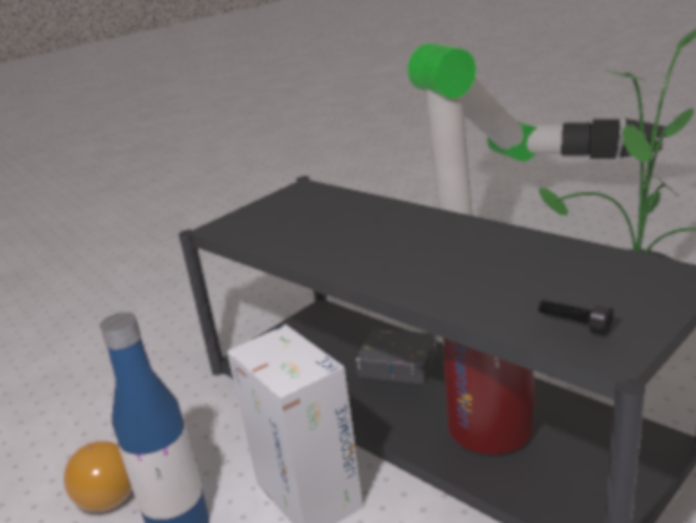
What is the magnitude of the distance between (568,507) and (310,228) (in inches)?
14.88

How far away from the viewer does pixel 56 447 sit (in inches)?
31.75

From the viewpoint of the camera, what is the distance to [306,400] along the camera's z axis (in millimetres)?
595

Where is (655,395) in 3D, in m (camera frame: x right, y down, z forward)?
(0.327, 0.143, 0.785)

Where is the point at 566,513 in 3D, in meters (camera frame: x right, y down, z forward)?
(0.189, 0.218, 0.631)

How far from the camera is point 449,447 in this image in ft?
2.361

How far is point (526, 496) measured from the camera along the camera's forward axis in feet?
2.141

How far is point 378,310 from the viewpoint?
64.5 cm

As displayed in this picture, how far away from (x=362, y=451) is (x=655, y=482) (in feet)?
0.907

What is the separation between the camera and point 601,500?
25.22 inches

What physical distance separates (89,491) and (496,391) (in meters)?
0.396

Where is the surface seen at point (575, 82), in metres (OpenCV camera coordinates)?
(0.595, -0.469, 1.946)

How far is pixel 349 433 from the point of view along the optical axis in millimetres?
638

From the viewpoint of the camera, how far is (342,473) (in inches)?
25.53

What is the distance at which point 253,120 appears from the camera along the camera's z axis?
199.7cm
